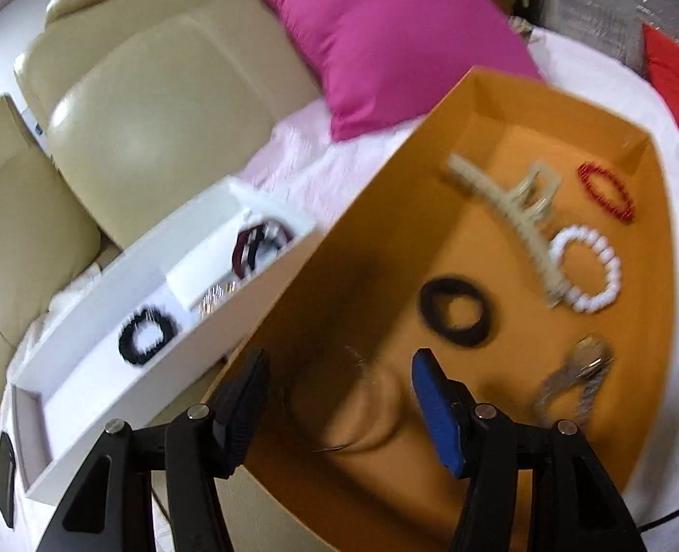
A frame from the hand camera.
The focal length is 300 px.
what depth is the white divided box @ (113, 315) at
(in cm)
The camera is 22.4 cm from the white divided box @ (113, 315).
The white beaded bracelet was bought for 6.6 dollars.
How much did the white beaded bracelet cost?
6.6 dollars
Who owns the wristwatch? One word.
Unknown
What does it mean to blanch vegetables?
Boil briefly, then chill in ice water
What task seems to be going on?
A gripper seems to be sorting accessories between two boxes.
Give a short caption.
Gripper above boxes of accessories
